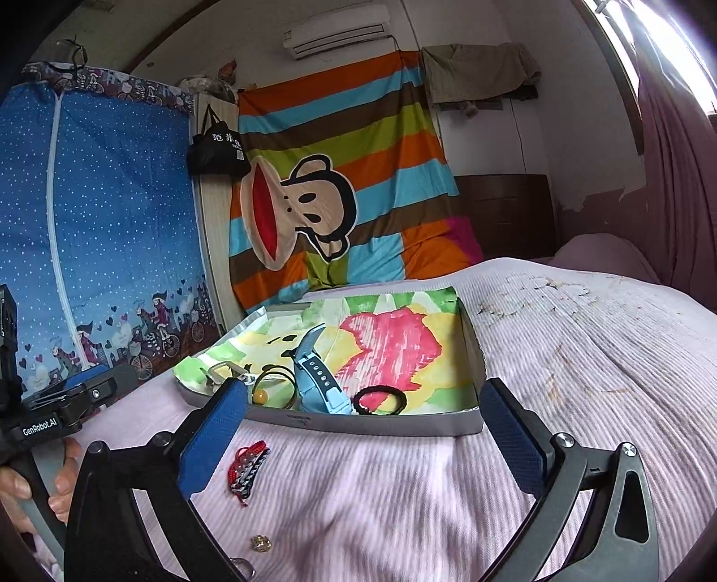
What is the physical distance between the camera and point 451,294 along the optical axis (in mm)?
409

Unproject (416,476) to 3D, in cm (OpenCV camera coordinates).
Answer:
(4.0, 12.5, 16.5)

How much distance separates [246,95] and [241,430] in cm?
205.7

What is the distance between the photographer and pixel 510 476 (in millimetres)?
138

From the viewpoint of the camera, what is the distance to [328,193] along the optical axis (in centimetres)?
150.1

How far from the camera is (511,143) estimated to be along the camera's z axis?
4.331 feet

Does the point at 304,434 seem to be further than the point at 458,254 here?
No

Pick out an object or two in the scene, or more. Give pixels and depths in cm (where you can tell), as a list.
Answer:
- tray (381, 425): 21.3 cm
- bracelets (247, 466)

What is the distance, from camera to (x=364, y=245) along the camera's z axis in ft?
4.537

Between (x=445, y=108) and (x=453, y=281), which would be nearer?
(x=453, y=281)

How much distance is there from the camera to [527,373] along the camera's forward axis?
0.237 meters

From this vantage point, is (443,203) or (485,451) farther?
(443,203)

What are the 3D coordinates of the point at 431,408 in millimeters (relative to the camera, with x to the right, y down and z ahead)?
(69, 103, 247)

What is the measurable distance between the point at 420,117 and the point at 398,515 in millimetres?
1780

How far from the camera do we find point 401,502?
14.8cm

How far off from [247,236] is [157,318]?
0.721 meters

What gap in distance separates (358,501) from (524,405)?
6.37 inches

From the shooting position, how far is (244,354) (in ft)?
1.279
